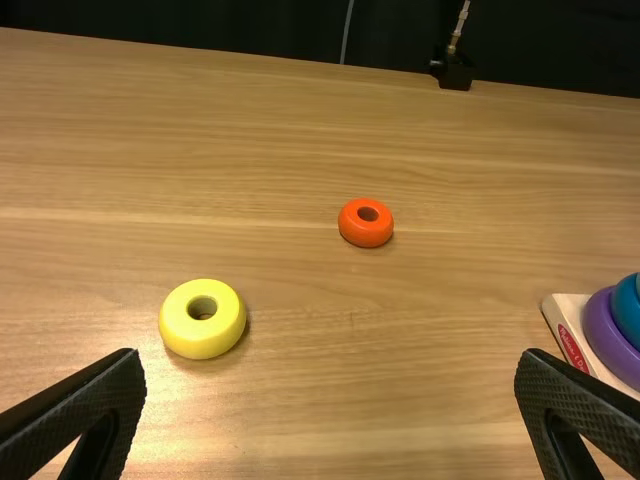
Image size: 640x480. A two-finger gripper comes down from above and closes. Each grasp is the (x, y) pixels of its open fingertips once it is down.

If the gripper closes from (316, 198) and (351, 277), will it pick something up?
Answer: No

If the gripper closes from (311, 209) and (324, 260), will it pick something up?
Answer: No

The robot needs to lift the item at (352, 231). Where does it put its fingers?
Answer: [[324, 218], [403, 240]]

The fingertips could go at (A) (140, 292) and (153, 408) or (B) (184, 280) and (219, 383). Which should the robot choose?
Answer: B

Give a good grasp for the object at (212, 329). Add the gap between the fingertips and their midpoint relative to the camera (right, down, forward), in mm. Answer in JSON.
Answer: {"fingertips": [[140, 337], [263, 315]], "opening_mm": 70, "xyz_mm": [-70, 52, 230]}

